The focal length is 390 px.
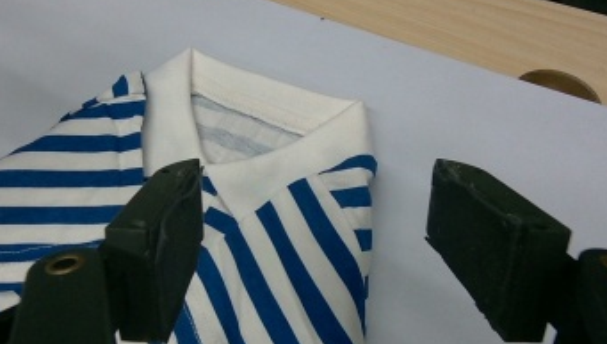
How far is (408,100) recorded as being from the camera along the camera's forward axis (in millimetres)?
213

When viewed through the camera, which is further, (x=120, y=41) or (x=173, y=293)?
(x=120, y=41)

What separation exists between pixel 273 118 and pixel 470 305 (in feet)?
0.416

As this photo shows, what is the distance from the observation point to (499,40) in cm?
25.9

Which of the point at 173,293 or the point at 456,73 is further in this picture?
the point at 456,73

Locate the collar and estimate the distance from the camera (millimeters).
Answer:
(264,118), 207 millimeters

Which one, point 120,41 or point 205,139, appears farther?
point 120,41

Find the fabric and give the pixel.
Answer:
(282, 243)

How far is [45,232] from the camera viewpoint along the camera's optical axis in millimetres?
184

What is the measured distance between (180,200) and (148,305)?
0.022m

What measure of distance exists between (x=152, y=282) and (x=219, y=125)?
15.1 centimetres

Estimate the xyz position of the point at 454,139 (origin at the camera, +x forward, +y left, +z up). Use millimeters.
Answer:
(200, -77, 16)

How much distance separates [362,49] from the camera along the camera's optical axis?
233mm

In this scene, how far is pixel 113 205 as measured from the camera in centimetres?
18.9

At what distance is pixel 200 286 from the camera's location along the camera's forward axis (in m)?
0.174

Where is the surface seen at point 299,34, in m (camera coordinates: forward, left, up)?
(0.242, 0.003, 0.087)

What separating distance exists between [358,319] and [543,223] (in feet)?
0.312

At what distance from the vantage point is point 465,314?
16.3 cm

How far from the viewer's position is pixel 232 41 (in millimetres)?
243
